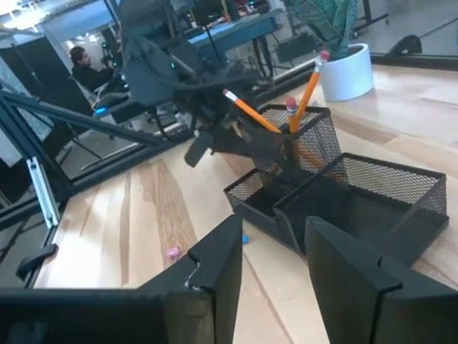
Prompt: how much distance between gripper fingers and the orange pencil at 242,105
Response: 258 mm

